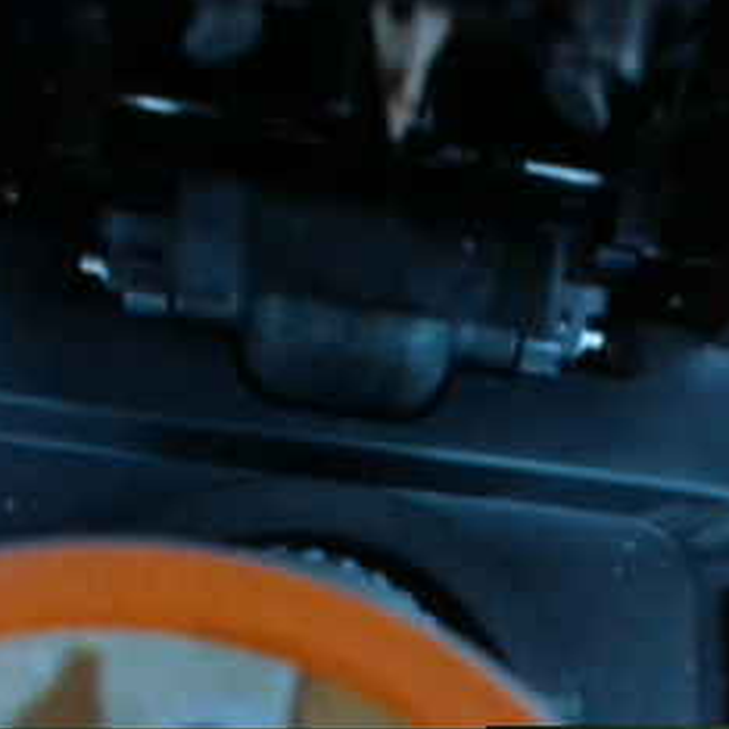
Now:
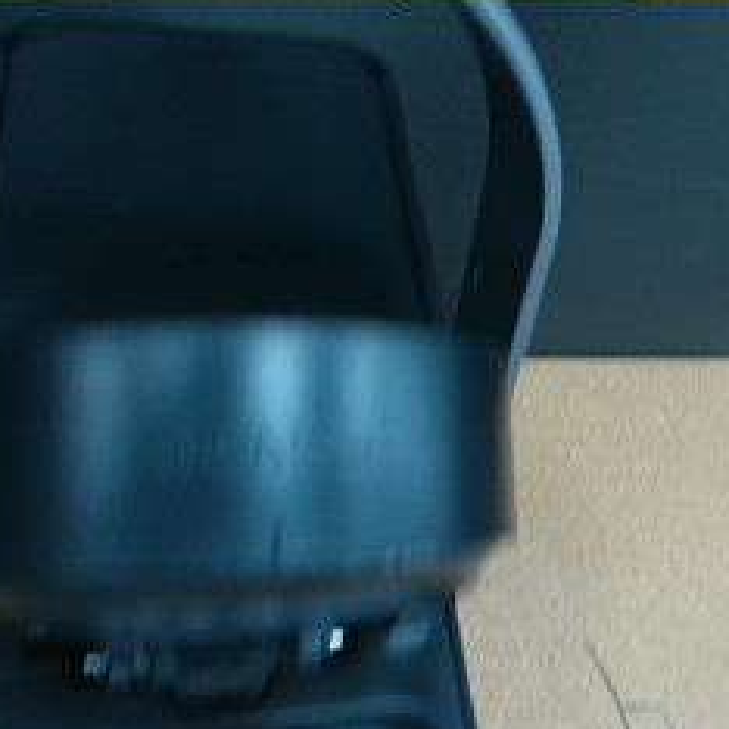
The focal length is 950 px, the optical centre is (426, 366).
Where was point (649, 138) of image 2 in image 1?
out of view
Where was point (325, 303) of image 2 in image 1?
out of view
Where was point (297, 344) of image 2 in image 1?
out of view
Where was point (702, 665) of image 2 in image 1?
out of view
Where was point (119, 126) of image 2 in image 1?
out of view
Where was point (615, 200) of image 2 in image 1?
out of view
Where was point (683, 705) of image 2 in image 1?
out of view
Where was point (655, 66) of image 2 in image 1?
out of view
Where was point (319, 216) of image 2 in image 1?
out of view
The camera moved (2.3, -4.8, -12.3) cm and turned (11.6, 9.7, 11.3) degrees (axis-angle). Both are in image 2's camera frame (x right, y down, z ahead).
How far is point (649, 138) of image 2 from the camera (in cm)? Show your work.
Match in image 1: out of view, so can't triangulate
Depth ~ 46.0 cm
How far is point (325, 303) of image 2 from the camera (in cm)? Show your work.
Match in image 1: out of view, so can't triangulate
Depth ~ 24.7 cm
